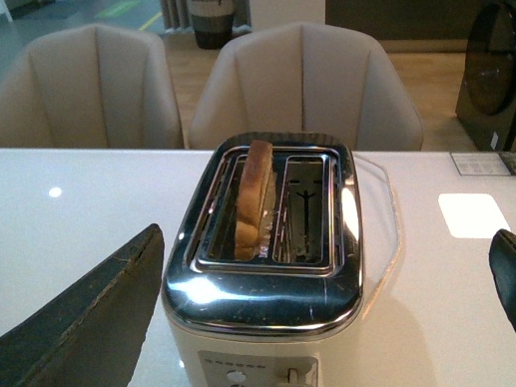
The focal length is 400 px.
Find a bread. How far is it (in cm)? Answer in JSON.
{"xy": [257, 172], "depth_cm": 34.5}
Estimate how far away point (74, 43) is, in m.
0.935
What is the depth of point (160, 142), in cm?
91.0
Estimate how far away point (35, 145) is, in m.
0.953
